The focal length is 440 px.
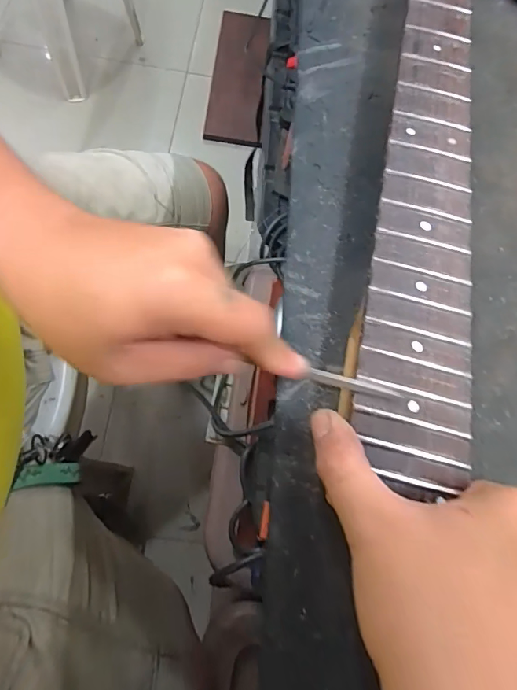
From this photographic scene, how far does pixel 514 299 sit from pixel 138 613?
0.44m

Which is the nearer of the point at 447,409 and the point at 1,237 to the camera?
the point at 1,237

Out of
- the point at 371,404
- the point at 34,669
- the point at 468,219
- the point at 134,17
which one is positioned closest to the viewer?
the point at 371,404

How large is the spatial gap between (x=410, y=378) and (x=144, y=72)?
4.282ft

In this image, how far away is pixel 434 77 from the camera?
293mm

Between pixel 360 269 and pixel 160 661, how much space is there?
1.347 ft

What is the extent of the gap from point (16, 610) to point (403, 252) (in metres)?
0.42

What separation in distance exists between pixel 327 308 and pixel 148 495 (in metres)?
0.84

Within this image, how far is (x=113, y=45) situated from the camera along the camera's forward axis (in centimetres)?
117.2

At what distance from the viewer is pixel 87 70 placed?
3.660 feet

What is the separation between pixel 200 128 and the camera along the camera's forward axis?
1142 millimetres

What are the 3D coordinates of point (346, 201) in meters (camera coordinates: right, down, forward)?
(0.062, -0.108, 0.305)

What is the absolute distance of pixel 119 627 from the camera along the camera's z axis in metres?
0.46

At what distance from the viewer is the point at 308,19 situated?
0.34m

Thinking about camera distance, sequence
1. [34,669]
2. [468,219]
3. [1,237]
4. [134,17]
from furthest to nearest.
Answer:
[134,17] > [34,669] > [468,219] > [1,237]

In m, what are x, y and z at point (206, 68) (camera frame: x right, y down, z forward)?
(-0.160, -0.854, 1.170)

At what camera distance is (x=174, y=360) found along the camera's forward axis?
22.1cm

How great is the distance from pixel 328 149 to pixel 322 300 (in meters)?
0.12

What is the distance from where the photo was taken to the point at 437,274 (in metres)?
0.27

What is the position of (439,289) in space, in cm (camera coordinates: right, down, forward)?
(10.6, -3.9, 26.5)

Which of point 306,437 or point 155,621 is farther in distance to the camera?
point 155,621

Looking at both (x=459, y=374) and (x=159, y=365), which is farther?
(x=459, y=374)

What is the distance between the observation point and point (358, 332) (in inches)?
10.22
